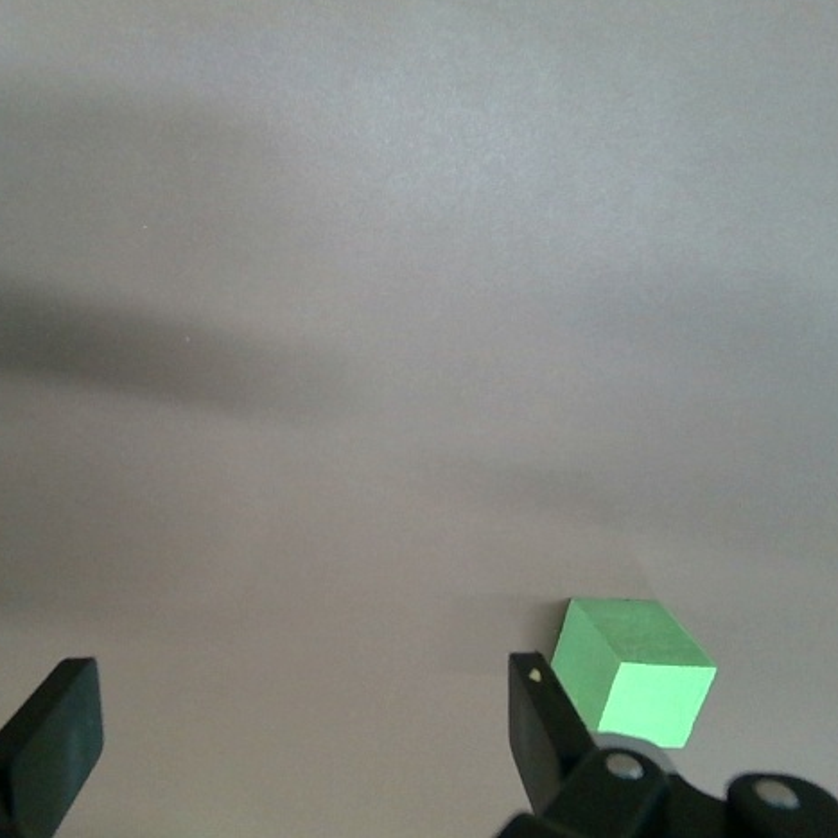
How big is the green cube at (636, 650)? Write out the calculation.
Real size: about 8.0 cm
Opposite edges: (618, 733), (648, 601)
Size in pixels = sqrt((648 - 618)^2 + (733 - 601)^2) = 135 px
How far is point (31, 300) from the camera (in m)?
0.318
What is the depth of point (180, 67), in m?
0.291
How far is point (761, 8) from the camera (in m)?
0.310
